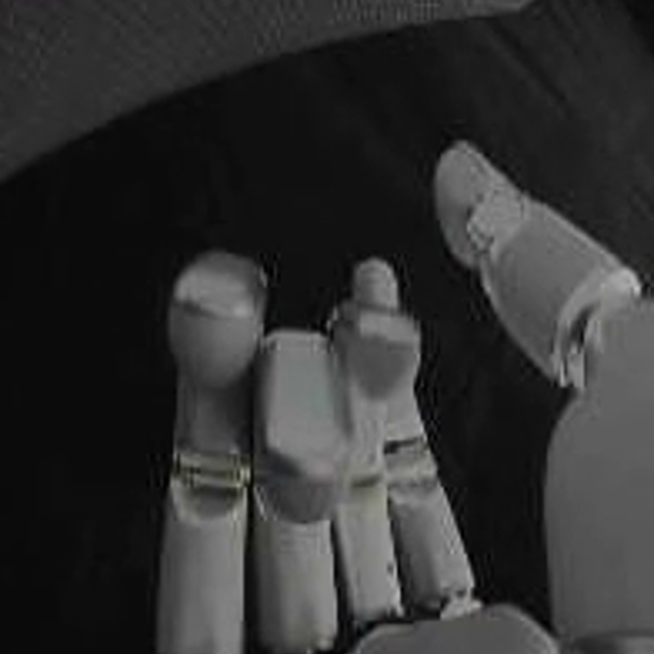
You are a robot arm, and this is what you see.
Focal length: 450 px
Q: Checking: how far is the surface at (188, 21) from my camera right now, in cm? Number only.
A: 26.9
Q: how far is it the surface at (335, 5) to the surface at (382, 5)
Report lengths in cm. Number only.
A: 7.5
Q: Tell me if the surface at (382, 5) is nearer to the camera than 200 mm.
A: no
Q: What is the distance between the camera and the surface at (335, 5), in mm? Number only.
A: 364
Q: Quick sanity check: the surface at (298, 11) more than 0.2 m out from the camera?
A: yes
